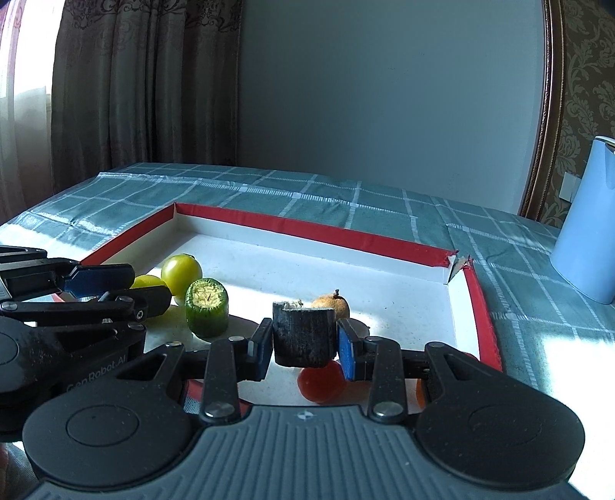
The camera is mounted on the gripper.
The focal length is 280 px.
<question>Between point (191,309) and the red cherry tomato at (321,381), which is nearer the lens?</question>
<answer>red cherry tomato at (321,381)</answer>
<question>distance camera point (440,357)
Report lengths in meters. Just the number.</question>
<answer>0.078</answer>
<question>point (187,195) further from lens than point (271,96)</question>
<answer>Nope.</answer>
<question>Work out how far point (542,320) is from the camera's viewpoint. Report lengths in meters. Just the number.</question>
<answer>0.215</answer>
